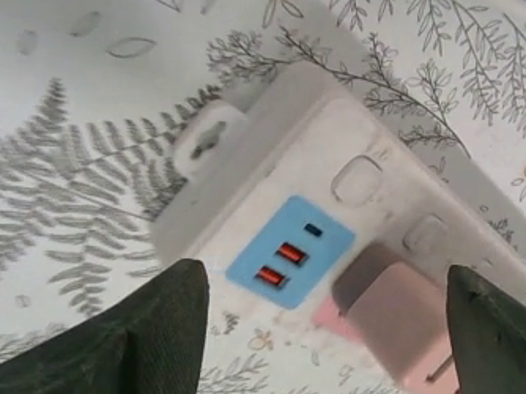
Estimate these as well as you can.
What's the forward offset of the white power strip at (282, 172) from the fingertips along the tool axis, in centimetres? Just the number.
3.8
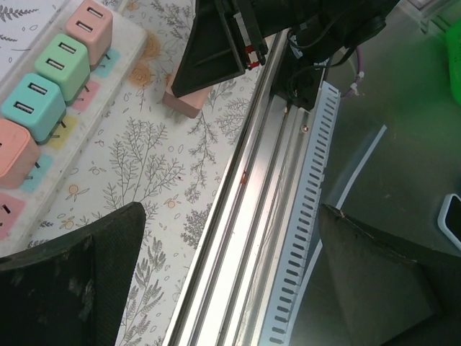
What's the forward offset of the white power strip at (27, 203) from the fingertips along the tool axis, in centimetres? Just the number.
4.5
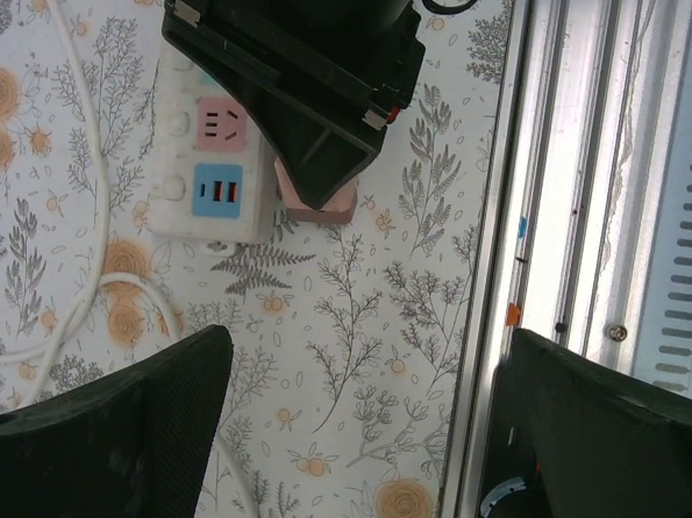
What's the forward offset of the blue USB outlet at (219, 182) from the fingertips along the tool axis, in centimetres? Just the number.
15.2
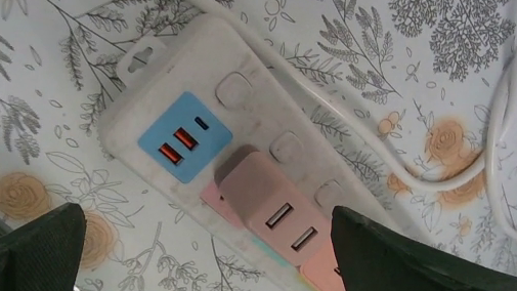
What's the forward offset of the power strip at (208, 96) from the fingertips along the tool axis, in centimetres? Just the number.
5.8
